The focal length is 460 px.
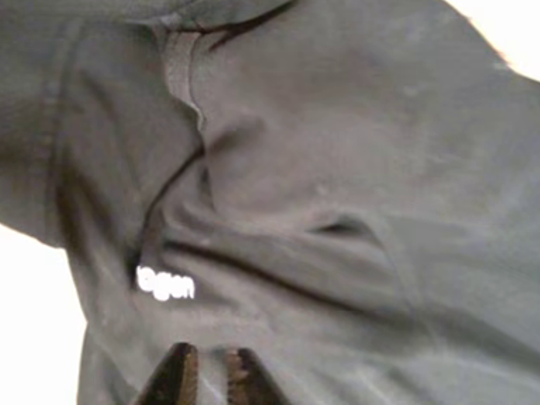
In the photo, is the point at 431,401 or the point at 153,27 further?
the point at 431,401

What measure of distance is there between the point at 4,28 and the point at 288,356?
0.680 feet

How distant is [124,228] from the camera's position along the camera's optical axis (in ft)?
0.696

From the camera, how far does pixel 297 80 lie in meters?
0.201

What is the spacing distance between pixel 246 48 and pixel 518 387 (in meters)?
0.266

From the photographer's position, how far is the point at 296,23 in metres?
0.191

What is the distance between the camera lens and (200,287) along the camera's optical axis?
0.736 feet

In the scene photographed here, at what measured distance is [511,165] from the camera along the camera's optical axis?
0.759 ft

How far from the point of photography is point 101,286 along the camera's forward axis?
218 millimetres

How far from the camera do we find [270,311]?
0.236 metres

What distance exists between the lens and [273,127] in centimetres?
20.6

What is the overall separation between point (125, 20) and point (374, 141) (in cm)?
12.0

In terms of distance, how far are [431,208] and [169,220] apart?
0.419 ft

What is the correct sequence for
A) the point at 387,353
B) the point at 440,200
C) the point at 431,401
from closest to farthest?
1. the point at 440,200
2. the point at 387,353
3. the point at 431,401

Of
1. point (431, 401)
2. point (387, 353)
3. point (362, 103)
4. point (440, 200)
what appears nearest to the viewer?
point (362, 103)

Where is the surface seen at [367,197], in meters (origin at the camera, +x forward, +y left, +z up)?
(0.224, -0.046, 0.002)

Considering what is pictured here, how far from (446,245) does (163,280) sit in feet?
0.479

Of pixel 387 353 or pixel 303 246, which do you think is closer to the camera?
pixel 303 246

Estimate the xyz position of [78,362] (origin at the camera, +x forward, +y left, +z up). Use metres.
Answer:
(0.247, 0.109, -0.091)

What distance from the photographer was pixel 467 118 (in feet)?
0.718

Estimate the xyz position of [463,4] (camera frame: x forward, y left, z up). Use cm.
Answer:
(19.9, -7.9, 8.2)

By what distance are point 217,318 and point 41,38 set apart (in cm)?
15.2
